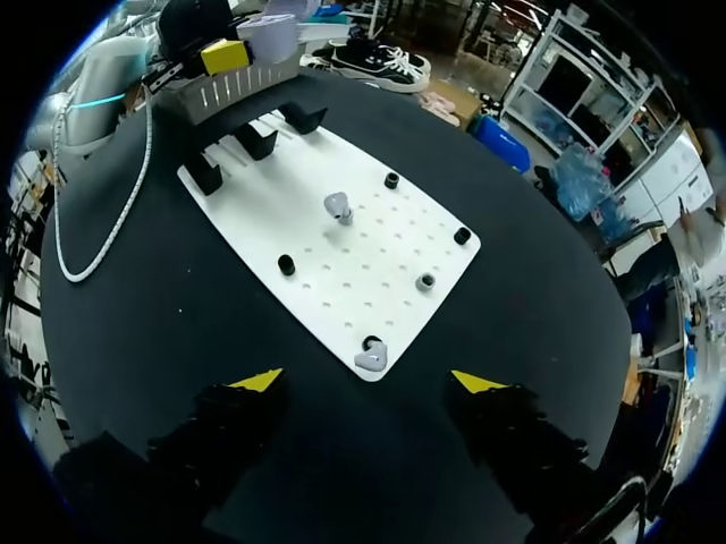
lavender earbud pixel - x=370, y=357
